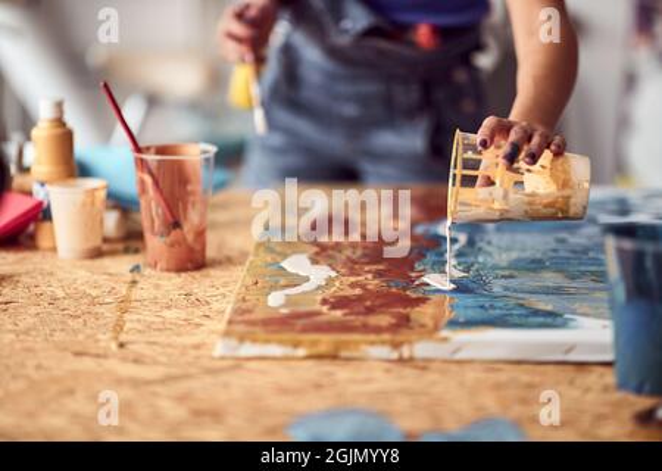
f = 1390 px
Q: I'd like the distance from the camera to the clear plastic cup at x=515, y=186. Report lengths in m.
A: From where the picture was taken, the clear plastic cup at x=515, y=186 is about 1.152 m away.
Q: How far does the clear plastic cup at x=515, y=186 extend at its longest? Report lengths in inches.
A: In the real world, the longest dimension of the clear plastic cup at x=515, y=186 is about 4.5 in.
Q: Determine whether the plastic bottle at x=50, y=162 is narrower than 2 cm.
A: no
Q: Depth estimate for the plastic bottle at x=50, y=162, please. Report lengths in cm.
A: The depth of the plastic bottle at x=50, y=162 is 138.4 cm.
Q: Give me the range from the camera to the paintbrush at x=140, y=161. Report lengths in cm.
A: Relative to the camera, the paintbrush at x=140, y=161 sits at a depth of 126.2 cm.
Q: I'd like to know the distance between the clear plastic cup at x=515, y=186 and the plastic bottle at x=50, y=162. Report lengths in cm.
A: Going straight from the clear plastic cup at x=515, y=186 to the plastic bottle at x=50, y=162 covers 49.1 cm.
